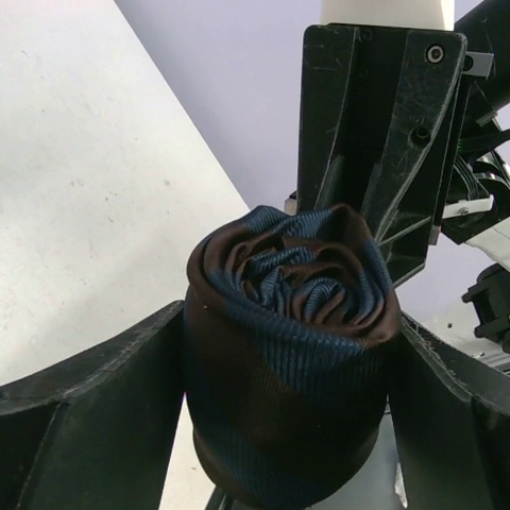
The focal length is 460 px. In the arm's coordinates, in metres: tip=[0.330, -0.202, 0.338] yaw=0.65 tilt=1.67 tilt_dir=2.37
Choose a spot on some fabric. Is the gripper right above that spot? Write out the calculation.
Fabric: at (292, 310)
Going straight down, the gripper lands at: (285, 312)
Error right in the picture ≈ -0.022 m
Error up in the picture ≈ -0.026 m
Picture right, in the arm's axes = (cos(yaw), sin(yaw)) = (cos(0.65), sin(0.65)) = (0.796, 0.605)
Picture up, in the arm's axes = (-sin(yaw), cos(yaw)) = (-0.605, 0.796)
Move = error right × picture right + error up × picture up = -0.022 × (0.796, 0.605) + (-0.026) × (-0.605, 0.796) = (-0.002, -0.034) m
Target = tip + move = (0.330, -0.202) + (-0.002, -0.034) = (0.328, -0.236) m
Length of the move = √((-0.002)² + (-0.034)²) = 0.034 m
Lined up (within 0.02 m)? 0.034 ≥ 0.02, so no
